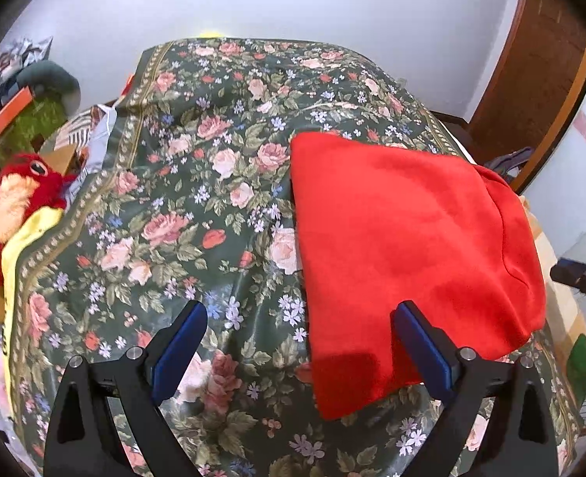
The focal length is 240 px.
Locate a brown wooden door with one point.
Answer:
(533, 71)

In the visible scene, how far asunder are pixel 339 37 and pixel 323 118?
1.187 meters

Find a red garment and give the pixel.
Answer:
(409, 251)

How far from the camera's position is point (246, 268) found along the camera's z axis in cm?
20.8

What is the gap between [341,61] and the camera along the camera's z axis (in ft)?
1.474

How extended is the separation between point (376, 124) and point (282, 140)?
0.453 ft

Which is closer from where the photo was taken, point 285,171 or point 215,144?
point 285,171

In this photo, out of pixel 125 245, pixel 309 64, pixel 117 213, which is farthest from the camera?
pixel 309 64

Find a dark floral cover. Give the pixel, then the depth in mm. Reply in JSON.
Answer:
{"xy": [183, 220], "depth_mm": 276}

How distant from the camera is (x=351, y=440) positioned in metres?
0.114

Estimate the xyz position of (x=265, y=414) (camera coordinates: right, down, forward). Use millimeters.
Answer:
(-22, 138, 150)

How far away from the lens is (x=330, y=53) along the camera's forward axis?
48.1 centimetres

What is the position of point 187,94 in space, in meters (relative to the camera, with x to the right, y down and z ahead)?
(-0.193, -0.258, 0.346)

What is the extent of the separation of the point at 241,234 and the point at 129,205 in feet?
0.638

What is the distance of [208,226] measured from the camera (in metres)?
0.266

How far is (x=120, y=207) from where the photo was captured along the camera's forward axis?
28.5cm

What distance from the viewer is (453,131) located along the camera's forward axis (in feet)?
4.911

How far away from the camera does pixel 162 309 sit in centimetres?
19.8

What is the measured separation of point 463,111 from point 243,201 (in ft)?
7.504

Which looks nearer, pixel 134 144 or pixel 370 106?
pixel 134 144
